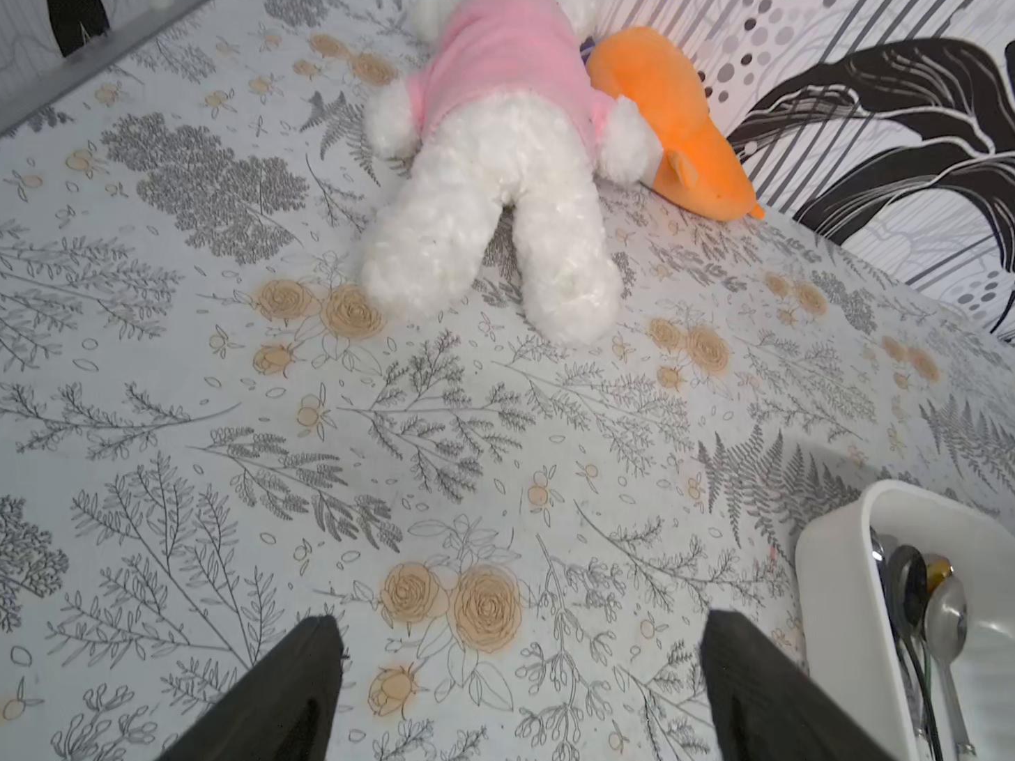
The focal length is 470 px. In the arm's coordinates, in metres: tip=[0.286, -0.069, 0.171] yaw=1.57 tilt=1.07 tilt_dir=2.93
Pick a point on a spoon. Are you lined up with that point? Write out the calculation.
Spoon: pixel (945, 615)
Going straight down, the gripper lands at: (398, 662)
Offset right in the image ≈ 0.359 m
Offset up in the image ≈ 0.026 m
Image right, in the arm's axes = (cos(yaw), sin(yaw)) = (cos(1.57), sin(1.57)) = (0.001, 1.000)
Image up, in the arm's axes = (-sin(yaw), cos(yaw)) = (-1.000, 0.001)
Move = offset right * image right + offset up * image up = 0.359 * (0.001, 1.000) + 0.026 * (-1.000, 0.001) = (-0.026, 0.359) m
Target = tip + move = (0.286, -0.069) + (-0.026, 0.359) = (0.260, 0.290) m
Length of the move = sqrt((-0.026)^2 + 0.359^2) = 0.360 m
Lined up (within 0.02 m)? 0.360 >= 0.02, so no
